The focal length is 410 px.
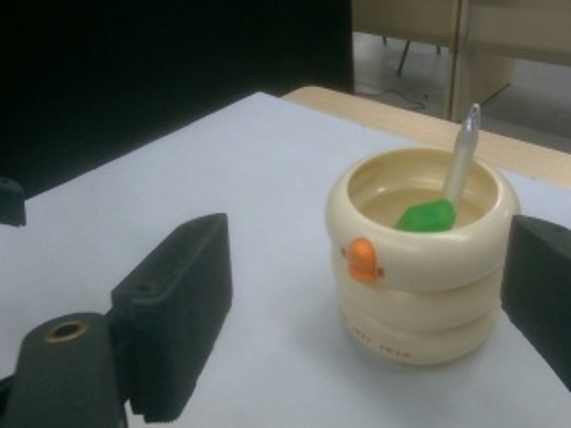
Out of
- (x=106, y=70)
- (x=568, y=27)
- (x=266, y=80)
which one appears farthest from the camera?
(x=568, y=27)

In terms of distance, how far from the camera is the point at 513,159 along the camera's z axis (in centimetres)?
42.1

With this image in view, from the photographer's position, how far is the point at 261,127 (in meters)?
0.518

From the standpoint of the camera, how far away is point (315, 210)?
1.217 ft

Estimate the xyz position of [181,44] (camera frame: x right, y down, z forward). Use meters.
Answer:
(-0.195, -0.323, 0.801)

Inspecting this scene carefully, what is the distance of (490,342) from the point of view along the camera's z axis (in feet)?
0.791

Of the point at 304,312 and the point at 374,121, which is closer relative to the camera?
the point at 304,312

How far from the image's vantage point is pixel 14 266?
37.4 centimetres

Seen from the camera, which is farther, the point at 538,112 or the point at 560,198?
the point at 538,112

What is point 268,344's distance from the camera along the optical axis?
0.885 ft

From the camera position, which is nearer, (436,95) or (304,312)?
(304,312)

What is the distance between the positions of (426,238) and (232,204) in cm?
24.5

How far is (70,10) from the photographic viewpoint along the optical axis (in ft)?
2.168

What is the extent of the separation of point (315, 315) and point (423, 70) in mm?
2469

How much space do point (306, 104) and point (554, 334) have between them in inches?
21.97

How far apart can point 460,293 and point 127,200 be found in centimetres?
34.4

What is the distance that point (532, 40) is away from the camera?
1426 mm

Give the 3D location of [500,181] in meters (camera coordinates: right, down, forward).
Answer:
(0.113, -0.017, 0.204)

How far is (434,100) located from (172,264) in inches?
86.50

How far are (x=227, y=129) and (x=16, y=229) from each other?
246 mm

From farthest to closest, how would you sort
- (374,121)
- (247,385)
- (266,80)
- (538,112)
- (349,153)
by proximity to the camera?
(538,112), (266,80), (374,121), (349,153), (247,385)

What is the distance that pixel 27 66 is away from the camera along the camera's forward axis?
2.128 feet

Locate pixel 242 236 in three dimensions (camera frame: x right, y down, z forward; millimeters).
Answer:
(-36, 20, 359)
